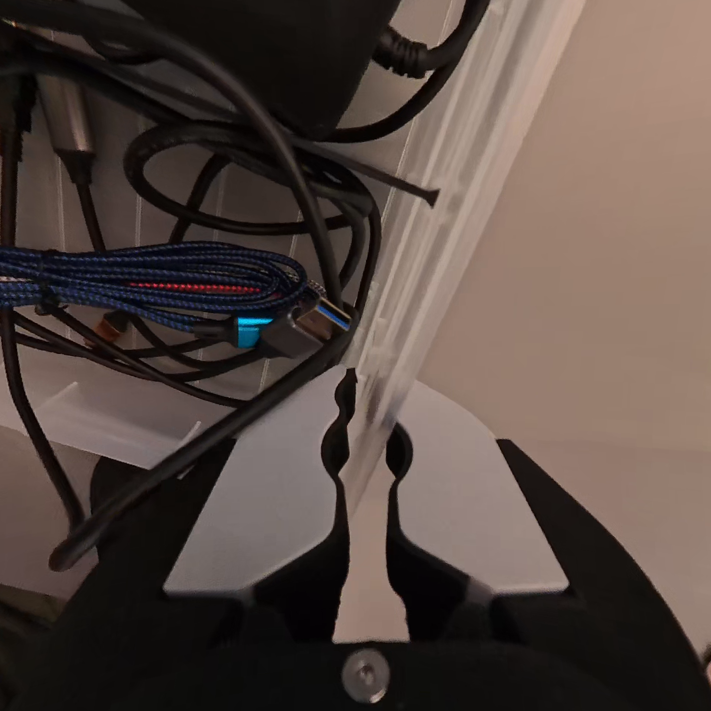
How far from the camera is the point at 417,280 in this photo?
0.410 feet

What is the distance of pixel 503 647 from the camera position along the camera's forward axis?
0.158 ft

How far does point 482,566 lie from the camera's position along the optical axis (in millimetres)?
63

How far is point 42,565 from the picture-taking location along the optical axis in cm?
31.0

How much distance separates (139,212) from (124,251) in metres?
0.048

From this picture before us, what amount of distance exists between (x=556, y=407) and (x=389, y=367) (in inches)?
5.00

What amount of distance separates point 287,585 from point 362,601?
266 mm

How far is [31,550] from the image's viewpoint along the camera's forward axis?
303 mm

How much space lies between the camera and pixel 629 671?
4.8 centimetres

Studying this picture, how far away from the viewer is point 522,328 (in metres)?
0.190

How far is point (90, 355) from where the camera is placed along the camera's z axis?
0.589 feet

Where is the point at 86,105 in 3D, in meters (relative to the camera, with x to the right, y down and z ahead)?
(-0.101, -0.093, 0.168)

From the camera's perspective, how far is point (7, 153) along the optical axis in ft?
0.539

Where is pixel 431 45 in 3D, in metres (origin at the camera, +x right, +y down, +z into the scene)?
(0.028, -0.109, 0.154)

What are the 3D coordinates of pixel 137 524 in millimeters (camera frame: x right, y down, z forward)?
(-40, 32, 74)

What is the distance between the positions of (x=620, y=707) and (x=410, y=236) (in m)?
0.145
